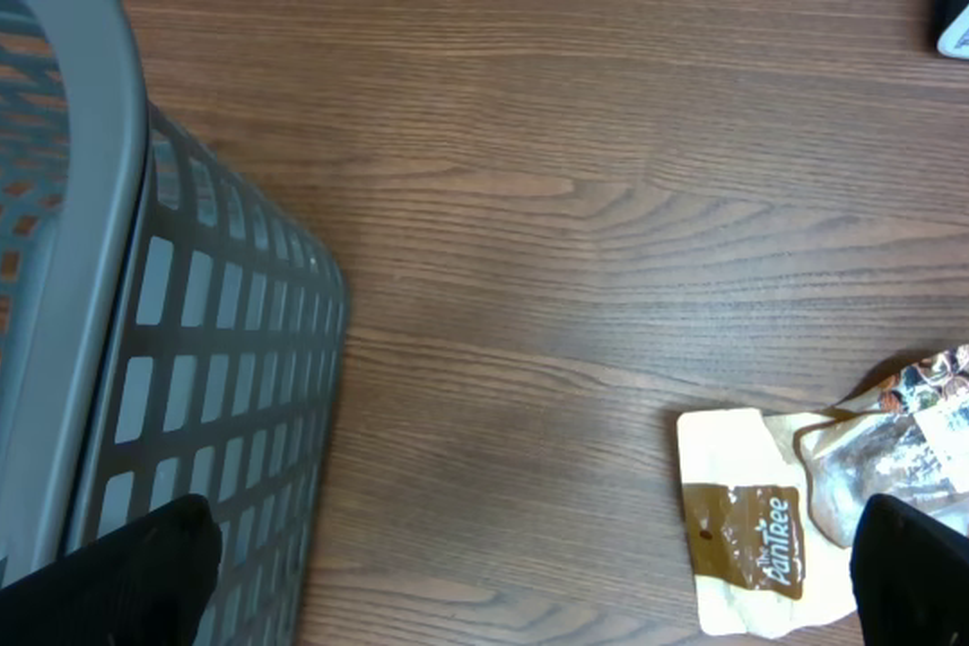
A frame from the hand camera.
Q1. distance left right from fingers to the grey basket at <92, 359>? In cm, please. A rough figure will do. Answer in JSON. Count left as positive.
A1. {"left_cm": 10}

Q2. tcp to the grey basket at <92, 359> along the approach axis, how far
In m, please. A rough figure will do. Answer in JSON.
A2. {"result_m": 0.05}

